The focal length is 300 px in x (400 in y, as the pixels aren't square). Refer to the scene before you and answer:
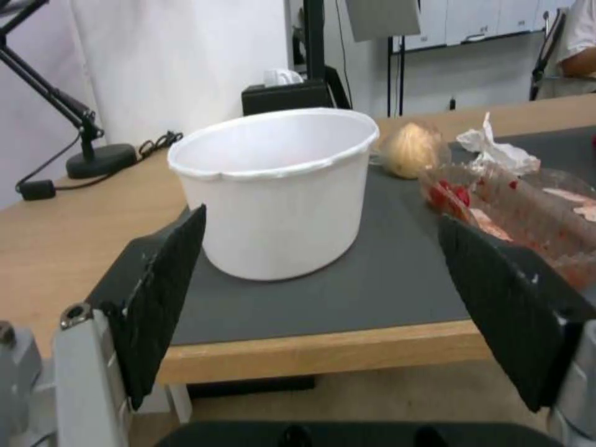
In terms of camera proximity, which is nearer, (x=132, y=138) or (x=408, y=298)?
(x=408, y=298)

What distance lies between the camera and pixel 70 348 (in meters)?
0.07

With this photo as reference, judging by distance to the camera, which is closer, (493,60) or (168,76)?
(168,76)

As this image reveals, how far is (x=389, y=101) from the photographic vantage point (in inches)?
108.12

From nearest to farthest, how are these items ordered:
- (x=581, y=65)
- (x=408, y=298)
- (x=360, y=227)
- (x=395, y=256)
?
(x=408, y=298)
(x=395, y=256)
(x=360, y=227)
(x=581, y=65)

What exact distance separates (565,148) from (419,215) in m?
0.31

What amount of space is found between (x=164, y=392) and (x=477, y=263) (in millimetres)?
1222

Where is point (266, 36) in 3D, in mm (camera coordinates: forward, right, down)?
(770, -78, -358)

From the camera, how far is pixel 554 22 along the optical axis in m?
1.86

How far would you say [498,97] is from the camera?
2956mm

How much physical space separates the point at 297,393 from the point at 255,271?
94.5 cm

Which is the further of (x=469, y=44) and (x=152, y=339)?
(x=469, y=44)

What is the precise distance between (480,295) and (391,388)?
3.741ft

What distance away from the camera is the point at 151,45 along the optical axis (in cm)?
77.3

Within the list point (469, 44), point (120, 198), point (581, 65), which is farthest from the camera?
point (469, 44)

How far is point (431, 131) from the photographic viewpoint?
17.28 inches

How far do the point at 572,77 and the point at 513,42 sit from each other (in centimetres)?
133.8

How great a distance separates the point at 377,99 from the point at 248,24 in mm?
2429

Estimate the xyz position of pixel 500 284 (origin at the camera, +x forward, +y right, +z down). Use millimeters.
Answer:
(88, 60, 13)

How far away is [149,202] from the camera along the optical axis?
1.614 feet

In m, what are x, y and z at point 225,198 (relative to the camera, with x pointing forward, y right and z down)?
(0.256, -0.060, -0.016)

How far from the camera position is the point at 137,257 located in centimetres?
9.1

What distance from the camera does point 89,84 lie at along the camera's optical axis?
2.505ft
